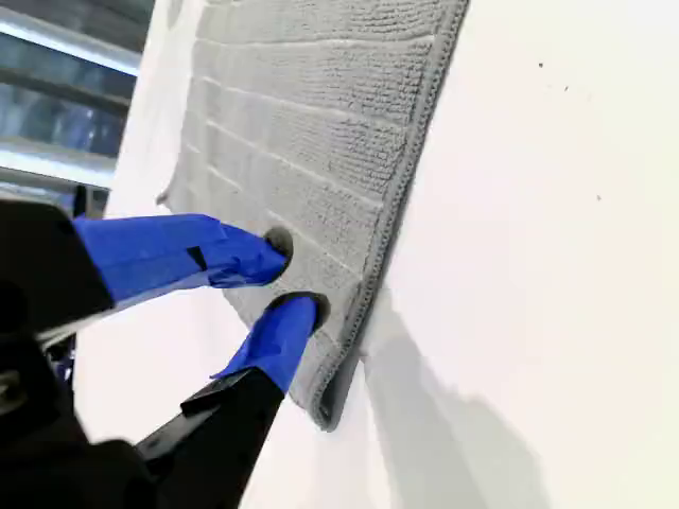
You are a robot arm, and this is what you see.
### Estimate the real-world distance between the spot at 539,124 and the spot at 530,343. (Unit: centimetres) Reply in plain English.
The spot at 530,343 lies at a distance from the spot at 539,124 of about 4.7 cm.

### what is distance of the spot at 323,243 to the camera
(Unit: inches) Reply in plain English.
The range from the camera to the spot at 323,243 is 6.7 in.

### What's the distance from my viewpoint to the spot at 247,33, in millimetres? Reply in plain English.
From the viewpoint of this photo, the spot at 247,33 is 264 mm away.

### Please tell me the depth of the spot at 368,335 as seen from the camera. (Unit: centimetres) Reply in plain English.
The distance from the camera to the spot at 368,335 is 14.5 cm.

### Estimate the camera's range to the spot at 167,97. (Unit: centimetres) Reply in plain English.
The range from the camera to the spot at 167,97 is 43.1 cm.

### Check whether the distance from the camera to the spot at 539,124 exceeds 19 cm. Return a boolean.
false

